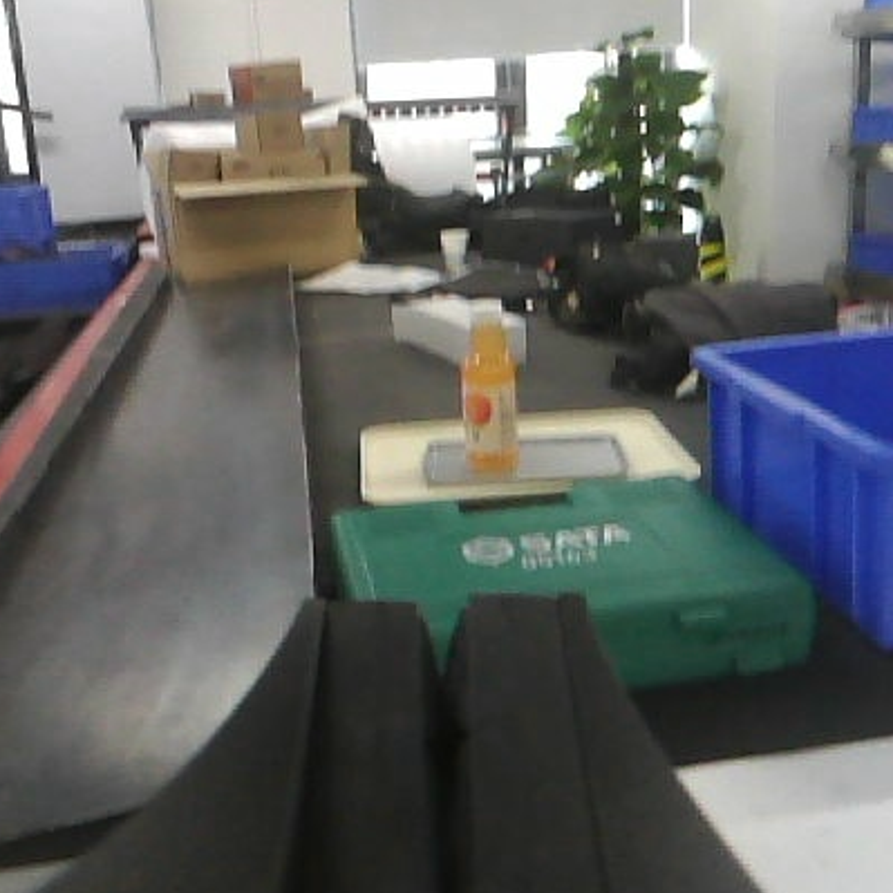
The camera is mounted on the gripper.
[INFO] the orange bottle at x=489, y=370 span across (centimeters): 6.1
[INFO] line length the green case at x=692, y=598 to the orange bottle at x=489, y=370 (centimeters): 48.4
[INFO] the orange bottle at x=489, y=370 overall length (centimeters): 19.4
